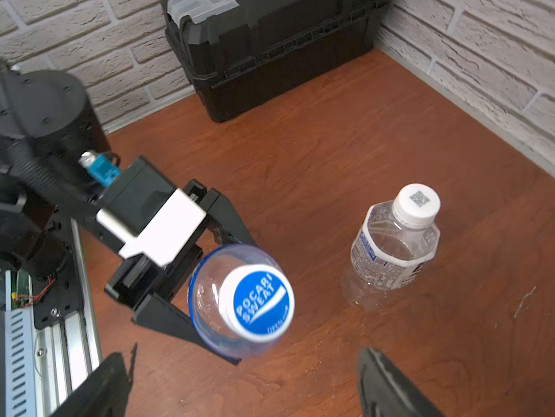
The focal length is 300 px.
[request] Which way must you shift to be aligned with the white bottle at <394, 245>: left or right?
Options: right | left
[reply] right
[request] The white bottle at <394, 245>: how far in front of the fingers, along the direction the hand points?
Options: 31.3 cm | 7.3 cm | 15.1 cm | 64.7 cm
[reply] 15.1 cm
[request] How far laterally do the gripper fingers have to travel to be aligned with the small white cap at <418, 202>?
Options: left 13.1 cm | right 13.1 cm
[reply] right 13.1 cm
